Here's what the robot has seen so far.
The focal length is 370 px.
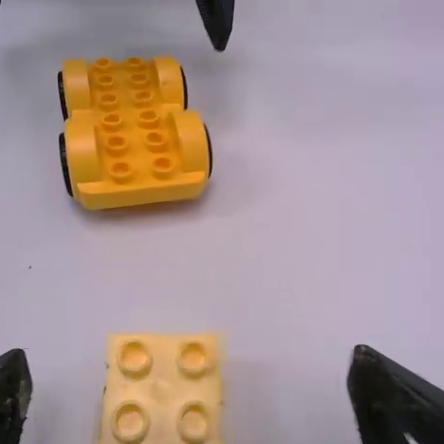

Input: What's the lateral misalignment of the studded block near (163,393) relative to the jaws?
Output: left 0.007m
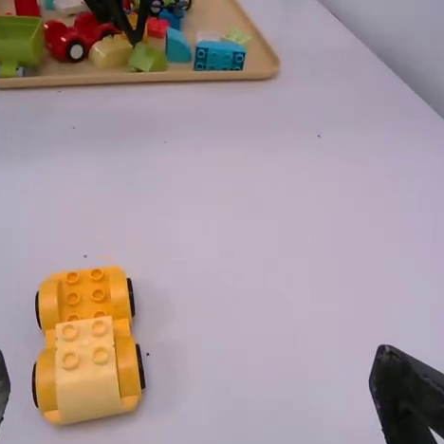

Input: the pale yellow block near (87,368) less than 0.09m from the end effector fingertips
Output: no
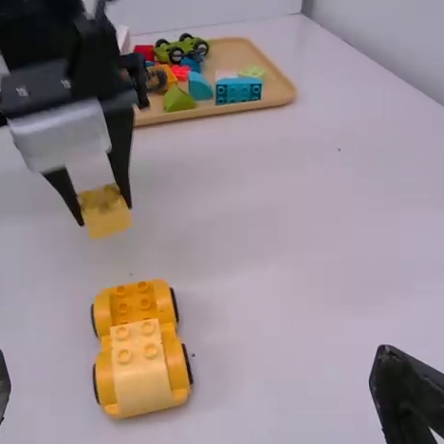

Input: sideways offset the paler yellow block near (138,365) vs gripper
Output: left 0.030m
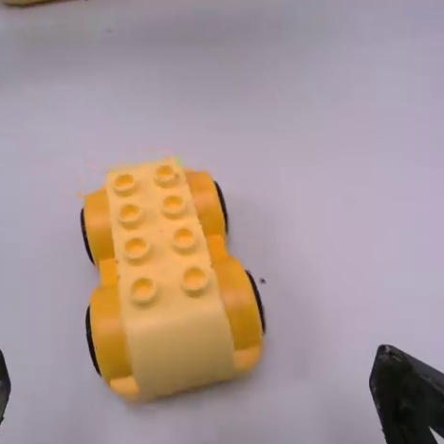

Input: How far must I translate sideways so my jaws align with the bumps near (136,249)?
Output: left 0.018m
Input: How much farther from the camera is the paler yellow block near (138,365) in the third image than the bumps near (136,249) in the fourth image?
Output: 0.092m
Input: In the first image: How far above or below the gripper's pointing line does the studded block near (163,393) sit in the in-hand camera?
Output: down 0.008m
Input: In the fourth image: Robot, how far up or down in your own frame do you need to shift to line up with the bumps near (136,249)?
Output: up 0.012m
